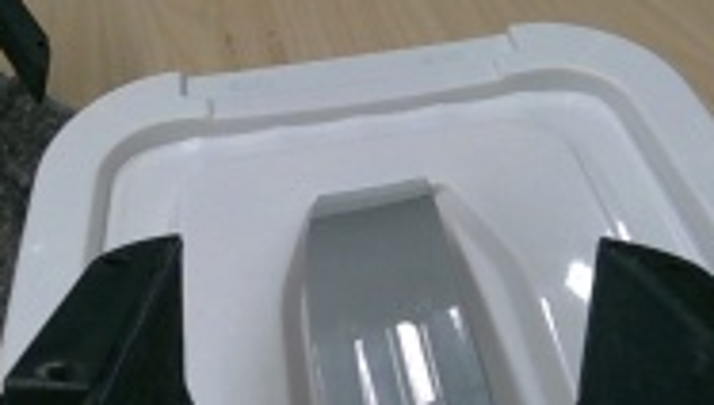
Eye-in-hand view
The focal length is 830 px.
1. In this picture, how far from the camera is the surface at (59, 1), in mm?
505 millimeters or so.
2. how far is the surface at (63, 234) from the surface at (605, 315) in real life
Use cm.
Close to 13.8 centimeters.
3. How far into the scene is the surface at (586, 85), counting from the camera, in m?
Its depth is about 0.234 meters.
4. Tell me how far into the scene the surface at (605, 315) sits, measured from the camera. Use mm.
Roughly 98 millimeters.
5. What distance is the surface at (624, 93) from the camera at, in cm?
Depth: 22.5 centimeters.
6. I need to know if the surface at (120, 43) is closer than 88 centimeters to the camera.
Yes.
